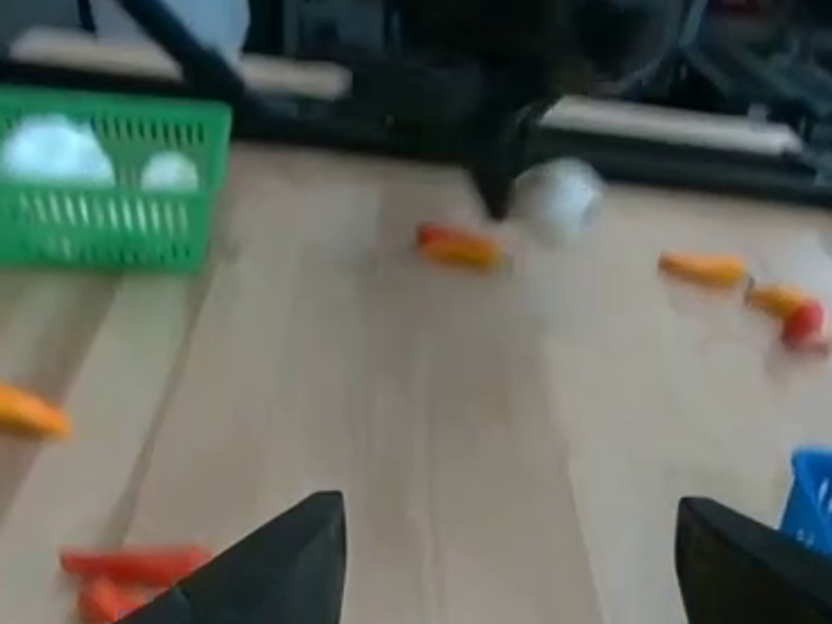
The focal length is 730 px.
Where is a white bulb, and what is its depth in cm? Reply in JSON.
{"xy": [561, 188], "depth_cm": 39.8}
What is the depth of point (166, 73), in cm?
58.6
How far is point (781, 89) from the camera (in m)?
1.983
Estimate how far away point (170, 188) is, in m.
0.378
